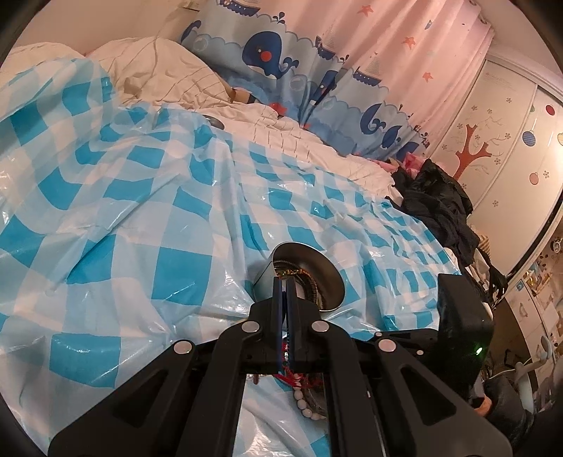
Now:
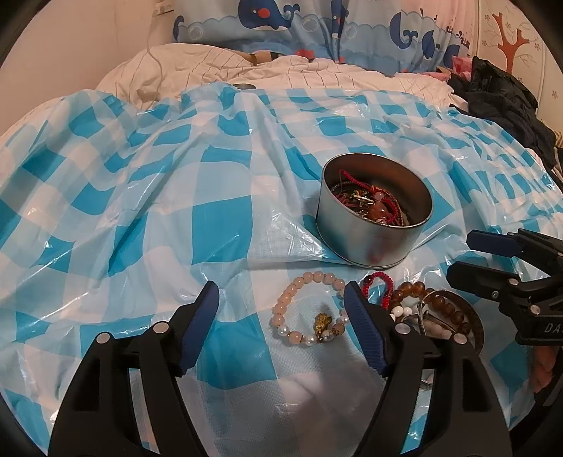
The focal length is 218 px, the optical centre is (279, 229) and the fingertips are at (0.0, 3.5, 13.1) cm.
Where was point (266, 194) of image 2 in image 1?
[221, 256]
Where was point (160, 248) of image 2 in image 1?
[130, 279]
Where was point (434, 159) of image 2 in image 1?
[354, 254]
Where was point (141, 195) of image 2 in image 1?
[115, 218]
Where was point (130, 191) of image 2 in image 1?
[106, 208]
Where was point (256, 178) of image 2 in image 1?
[213, 236]
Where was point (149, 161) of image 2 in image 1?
[123, 177]
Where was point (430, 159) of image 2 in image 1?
[352, 253]
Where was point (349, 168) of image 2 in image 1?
[287, 252]
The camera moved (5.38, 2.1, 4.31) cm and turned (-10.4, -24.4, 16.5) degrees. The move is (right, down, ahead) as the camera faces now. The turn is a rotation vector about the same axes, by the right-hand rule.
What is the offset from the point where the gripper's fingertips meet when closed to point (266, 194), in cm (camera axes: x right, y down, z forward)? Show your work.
Same point in image 1: (221, 256)
Lens distortion: small
Without the rotation = (221, 256) rotated by (10.4, 24.4, -16.5) degrees = (319, 218)
Disparity in x = 319 − 266 = 53 px
Pixels from centre = 319 − 279 = 40 px
Depth = (focal length × move right − pixels from centre × move ahead) / disparity = (218 × 5.38 − 40 × 4.31) / 53 = (1172.84 − 172.4) / 53 = 1000.44 / 53 = 18.9 cm
Right of the camera = (x − centre x) × depth / focal length = (266 − 279) × 18.9 / 218 = -1.1 cm
Down from the camera = (y − centre y) × depth / focal length = (194 − 229) × 18.9 / 218 = -3.0 cm
Offset = (right, down, depth) − fingertips = (-1.1, -3.0, 18.9) − (0.0, 3.5, 13.1) = (-1.1, -6.5, 5.8) cm
Would closing now pinch that exact spot? no
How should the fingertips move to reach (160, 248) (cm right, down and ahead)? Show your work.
Same point in image 1: (130, 279)
Lens distortion: too large to triangulate
Estimated depth ≈ 16.0 cm
Right of the camera ≈ -9.9 cm
Down from the camera ≈ 1.5 cm
Offset = (right, down, depth) − fingertips = (-9.9, 1.5, 16.0) − (0.0, 3.5, 13.1) = (-9.9, -2.0, 2.9) cm
Would closing now pinch that exact spot? no
